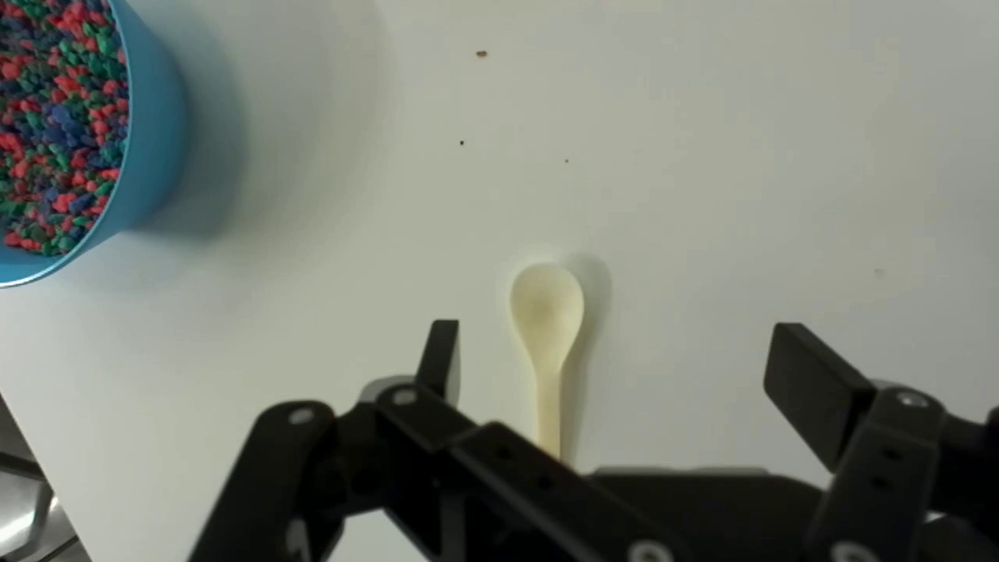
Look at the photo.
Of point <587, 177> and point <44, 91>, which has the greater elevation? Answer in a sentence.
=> It's point <44, 91>.
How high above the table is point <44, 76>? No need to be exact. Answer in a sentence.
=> Its height is 0.04m.
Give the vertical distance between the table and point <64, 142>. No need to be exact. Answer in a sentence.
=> It's 0.04m up.
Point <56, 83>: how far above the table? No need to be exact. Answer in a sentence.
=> Its height is 0.04m.
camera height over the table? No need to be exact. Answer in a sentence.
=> It's 0.28m up.
